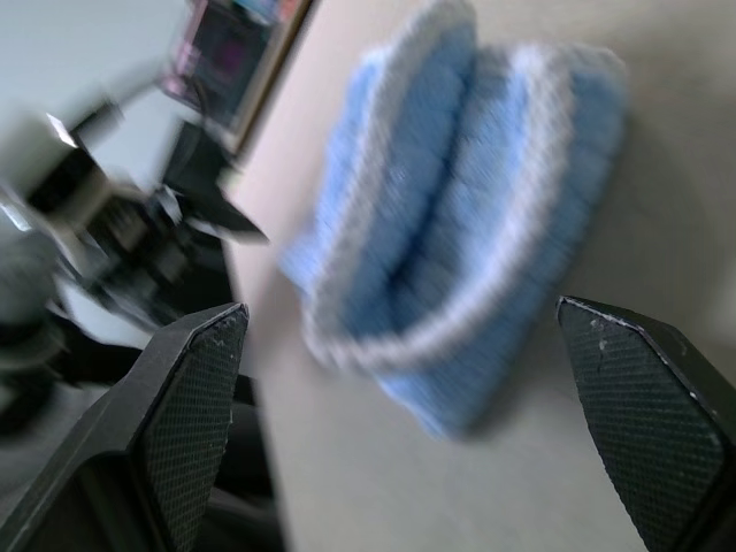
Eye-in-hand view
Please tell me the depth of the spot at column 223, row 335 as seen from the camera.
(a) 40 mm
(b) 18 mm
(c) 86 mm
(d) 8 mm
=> c
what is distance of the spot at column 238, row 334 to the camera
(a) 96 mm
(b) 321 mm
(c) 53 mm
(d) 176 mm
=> a
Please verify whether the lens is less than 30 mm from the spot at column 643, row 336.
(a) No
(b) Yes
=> a
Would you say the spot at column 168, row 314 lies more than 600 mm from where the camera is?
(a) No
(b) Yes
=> a
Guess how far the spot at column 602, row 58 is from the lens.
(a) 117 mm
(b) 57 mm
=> a
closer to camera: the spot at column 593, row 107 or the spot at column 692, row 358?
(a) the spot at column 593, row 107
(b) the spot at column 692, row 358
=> b
